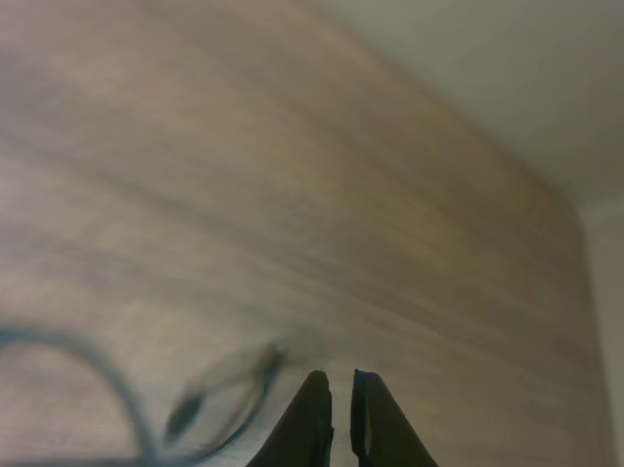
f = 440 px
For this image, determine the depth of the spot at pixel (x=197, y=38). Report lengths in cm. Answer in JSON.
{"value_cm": 31.4}
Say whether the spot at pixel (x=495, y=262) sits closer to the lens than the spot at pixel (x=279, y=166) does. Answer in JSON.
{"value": false}
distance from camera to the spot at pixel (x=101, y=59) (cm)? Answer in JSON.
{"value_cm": 26.9}
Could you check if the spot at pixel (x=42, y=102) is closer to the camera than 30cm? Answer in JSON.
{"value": true}
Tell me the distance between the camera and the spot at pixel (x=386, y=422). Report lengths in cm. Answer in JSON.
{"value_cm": 6.7}
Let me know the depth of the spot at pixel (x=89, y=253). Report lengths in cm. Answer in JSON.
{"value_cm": 23.3}
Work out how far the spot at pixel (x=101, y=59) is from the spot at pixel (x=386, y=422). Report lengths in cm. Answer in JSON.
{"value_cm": 27.6}
